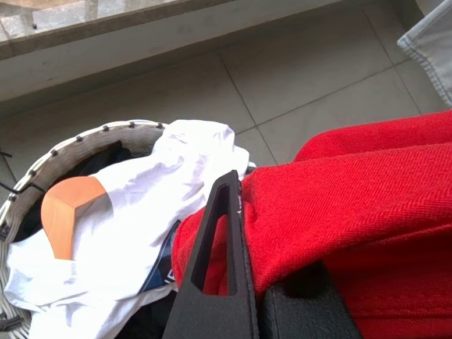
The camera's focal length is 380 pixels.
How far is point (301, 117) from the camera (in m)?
1.10
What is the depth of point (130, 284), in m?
0.50
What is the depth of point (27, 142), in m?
0.78
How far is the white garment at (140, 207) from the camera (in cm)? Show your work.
Actual size: about 38.5 cm
Opposite edges: (28, 332), (219, 122)
Apparent size = sqrt((219 - 28)^2 + (332 - 122)^2) = 284 px
Depth = focal length * actual size / apparent size = 380 * 38.5 / 284 = 51.5 cm
